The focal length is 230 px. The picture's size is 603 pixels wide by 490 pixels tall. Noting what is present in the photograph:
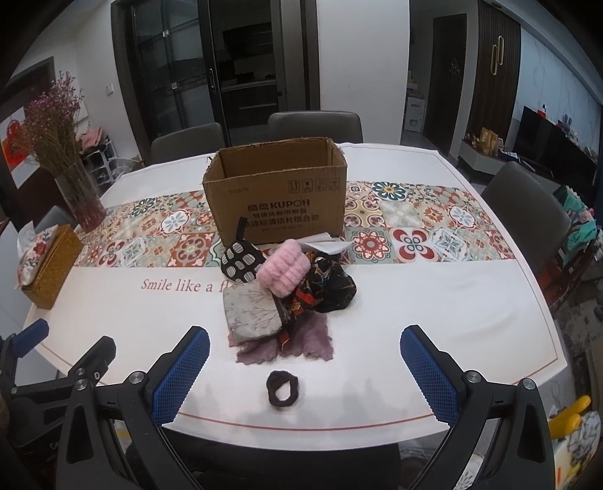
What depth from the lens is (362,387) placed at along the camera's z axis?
0.268m

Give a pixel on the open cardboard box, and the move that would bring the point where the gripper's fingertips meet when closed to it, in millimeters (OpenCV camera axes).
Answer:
(277, 196), offset (-46, -139, 236)

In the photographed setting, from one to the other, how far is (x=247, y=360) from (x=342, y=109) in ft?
5.286

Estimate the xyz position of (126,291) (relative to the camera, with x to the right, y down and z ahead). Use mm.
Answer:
(-380, 67, 383)

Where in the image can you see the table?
(470, 320)

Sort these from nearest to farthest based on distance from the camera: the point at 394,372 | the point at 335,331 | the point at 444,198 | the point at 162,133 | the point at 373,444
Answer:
the point at 373,444
the point at 394,372
the point at 335,331
the point at 444,198
the point at 162,133

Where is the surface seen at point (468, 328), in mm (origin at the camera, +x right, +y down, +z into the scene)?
(272, 114, 305)

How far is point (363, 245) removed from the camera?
43.6 cm

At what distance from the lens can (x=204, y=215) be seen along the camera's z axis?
20.84 inches

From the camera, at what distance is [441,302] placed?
1.120 feet

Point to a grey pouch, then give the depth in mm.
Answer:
[250,310], 316 mm

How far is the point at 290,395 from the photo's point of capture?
0.874 feet

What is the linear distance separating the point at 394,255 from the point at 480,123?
8.951 feet

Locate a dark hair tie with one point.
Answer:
(282, 388)

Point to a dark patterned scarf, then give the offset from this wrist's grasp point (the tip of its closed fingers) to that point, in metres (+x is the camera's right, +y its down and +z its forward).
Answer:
(332, 290), offset (0.038, 0.008, 0.205)

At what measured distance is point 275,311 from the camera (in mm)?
312

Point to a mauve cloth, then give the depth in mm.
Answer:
(301, 345), 307 mm

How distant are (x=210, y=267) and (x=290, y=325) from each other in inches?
8.42

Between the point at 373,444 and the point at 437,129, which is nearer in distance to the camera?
the point at 373,444

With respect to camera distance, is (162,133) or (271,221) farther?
(162,133)

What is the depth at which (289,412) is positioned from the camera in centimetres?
25.0

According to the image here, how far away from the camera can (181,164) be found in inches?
31.04

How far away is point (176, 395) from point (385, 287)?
0.353m
